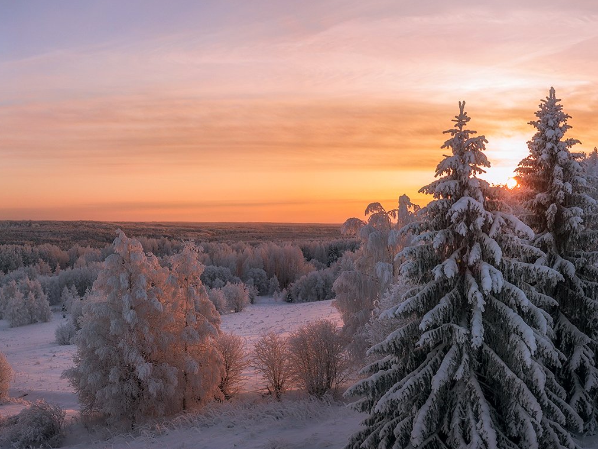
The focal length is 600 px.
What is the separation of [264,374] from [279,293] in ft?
119

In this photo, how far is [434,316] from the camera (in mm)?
8800

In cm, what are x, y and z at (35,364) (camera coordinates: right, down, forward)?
(-1564, 839, 3357)

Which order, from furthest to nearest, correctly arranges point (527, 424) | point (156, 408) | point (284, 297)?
point (284, 297) → point (156, 408) → point (527, 424)

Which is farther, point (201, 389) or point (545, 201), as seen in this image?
point (201, 389)

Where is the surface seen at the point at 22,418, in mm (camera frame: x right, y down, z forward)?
(-9124, 6454, 18607)

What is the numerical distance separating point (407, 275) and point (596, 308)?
3.76 meters

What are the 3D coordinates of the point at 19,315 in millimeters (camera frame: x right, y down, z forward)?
(-22484, 7427, 45399)

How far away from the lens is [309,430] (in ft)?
55.2

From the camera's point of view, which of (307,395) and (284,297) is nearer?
(307,395)

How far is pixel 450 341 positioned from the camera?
30.0 feet

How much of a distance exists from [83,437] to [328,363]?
9.02 metres

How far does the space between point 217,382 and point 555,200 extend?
14.7 m

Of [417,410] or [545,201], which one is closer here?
[417,410]

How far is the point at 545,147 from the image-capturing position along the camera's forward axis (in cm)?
1181

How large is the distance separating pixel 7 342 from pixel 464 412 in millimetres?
39001

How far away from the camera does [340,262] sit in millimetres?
42029

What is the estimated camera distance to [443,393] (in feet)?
29.8

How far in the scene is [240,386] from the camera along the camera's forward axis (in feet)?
81.2

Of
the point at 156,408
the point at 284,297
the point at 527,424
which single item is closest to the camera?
the point at 527,424

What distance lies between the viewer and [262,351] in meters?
22.5

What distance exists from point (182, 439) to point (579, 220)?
38.6 feet

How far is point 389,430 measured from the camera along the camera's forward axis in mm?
9241
